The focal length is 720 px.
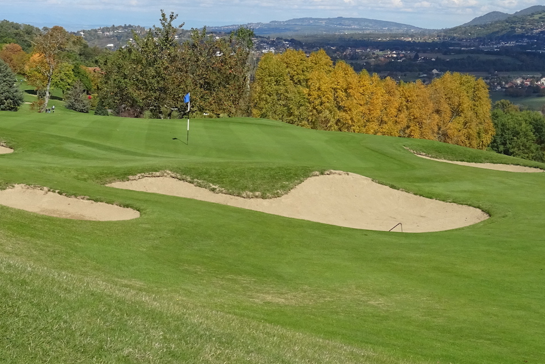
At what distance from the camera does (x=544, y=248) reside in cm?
2391

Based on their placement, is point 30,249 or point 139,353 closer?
point 139,353

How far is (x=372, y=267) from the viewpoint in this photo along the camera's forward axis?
67.0 feet

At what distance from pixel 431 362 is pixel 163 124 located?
37.8m

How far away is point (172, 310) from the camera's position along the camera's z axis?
1167cm

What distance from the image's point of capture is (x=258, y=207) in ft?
99.6

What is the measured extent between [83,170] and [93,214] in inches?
271

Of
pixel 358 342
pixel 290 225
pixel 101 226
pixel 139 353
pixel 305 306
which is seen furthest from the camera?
pixel 290 225

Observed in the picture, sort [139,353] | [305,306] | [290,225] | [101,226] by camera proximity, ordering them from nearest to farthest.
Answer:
[139,353] < [305,306] < [101,226] < [290,225]

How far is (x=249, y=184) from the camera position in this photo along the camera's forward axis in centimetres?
3164

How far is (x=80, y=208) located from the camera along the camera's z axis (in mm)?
23646

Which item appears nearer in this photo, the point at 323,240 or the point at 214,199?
the point at 323,240

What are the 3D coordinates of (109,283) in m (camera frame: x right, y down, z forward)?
(-3.19, 1.98, 13.90)

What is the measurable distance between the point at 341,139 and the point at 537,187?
1397 centimetres

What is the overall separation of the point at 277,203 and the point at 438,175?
11.8 metres

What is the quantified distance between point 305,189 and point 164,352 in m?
23.4

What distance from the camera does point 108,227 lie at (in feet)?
67.6

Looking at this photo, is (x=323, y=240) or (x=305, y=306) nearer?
(x=305, y=306)

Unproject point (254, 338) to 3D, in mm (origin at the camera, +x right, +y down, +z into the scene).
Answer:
(-285, 2447, 11318)

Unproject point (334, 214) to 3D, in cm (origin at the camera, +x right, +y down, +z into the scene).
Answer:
(261, 136, 3111)

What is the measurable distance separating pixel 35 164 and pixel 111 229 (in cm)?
1068

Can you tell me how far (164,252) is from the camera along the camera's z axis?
1910 cm

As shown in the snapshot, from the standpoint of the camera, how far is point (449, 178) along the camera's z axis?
3827 cm
